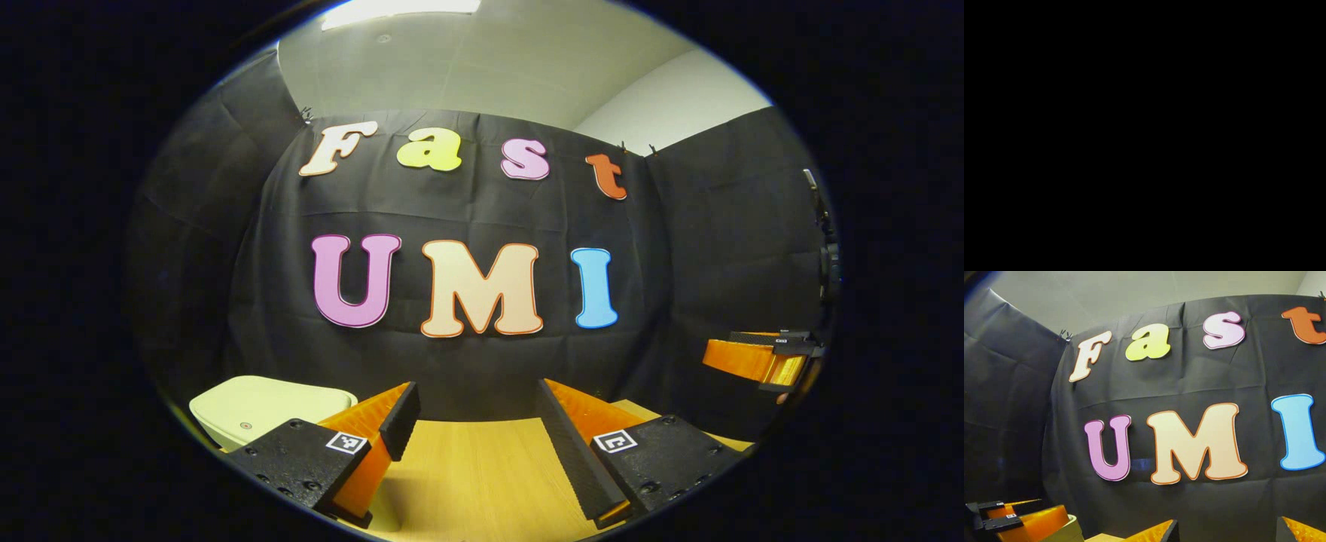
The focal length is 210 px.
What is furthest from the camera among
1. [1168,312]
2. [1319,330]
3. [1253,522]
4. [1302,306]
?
[1168,312]

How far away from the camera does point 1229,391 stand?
73.2 cm

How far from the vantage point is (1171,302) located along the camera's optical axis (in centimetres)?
234.4

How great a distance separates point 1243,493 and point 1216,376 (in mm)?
548

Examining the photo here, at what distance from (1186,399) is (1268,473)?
0.46 meters

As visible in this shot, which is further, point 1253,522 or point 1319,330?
point 1319,330

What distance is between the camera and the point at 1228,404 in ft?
2.34

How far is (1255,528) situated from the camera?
516 millimetres

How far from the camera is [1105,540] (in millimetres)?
766

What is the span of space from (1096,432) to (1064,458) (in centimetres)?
30.5

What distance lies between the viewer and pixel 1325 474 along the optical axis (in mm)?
436

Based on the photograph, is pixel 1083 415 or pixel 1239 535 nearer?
pixel 1239 535

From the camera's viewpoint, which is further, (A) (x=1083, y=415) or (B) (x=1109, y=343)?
(B) (x=1109, y=343)

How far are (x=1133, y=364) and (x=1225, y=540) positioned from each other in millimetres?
985

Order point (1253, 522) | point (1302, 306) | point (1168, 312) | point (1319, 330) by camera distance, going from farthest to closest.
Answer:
point (1168, 312)
point (1302, 306)
point (1319, 330)
point (1253, 522)

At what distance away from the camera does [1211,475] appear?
0.66 meters

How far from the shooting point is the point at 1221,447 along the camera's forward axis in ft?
2.21

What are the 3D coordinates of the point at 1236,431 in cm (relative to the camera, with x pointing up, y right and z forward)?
(-10.2, 33.4, 66.7)

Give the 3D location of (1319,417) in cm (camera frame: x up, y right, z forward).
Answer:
(-2.7, 62.3, 51.1)

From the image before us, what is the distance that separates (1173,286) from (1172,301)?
0.966 feet

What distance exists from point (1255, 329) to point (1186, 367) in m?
0.39

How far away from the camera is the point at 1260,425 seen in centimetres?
62.8

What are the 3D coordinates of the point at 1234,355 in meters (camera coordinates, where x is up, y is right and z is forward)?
(0.264, 0.369, 0.781)
